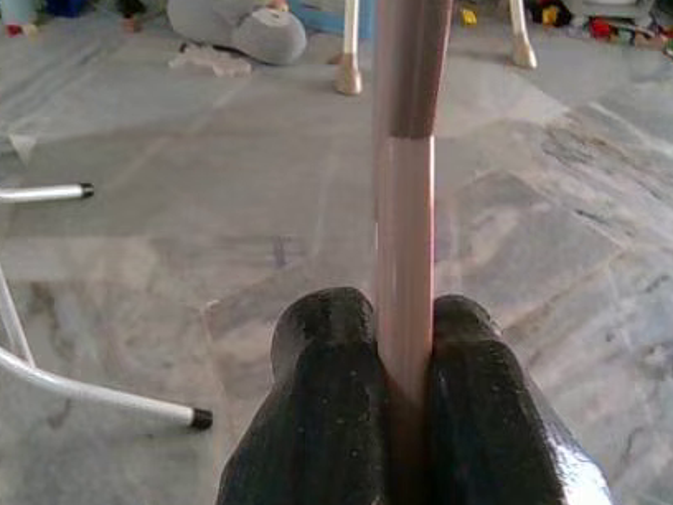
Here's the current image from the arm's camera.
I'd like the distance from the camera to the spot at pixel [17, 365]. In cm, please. 78.9 cm
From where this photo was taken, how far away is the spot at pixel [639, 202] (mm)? 1420 mm
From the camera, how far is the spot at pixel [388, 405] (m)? 0.071 m
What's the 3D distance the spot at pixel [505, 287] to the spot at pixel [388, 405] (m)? 1.159 m
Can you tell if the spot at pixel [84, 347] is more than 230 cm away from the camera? No
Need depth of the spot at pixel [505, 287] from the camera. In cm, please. 119.1 cm
